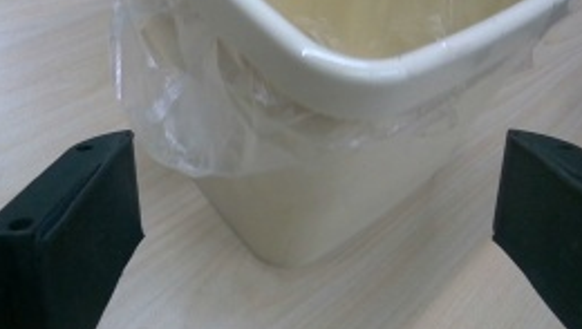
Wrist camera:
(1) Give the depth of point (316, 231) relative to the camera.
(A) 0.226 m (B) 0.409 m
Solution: (A) 0.226 m
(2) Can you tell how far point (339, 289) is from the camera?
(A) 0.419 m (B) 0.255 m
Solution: (B) 0.255 m
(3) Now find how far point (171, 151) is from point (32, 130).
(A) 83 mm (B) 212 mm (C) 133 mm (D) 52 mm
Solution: (C) 133 mm
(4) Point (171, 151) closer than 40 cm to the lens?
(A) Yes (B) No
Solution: (A) Yes
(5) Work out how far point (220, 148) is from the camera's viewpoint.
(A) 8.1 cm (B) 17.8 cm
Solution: (B) 17.8 cm
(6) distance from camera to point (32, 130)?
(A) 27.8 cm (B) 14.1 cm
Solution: (A) 27.8 cm
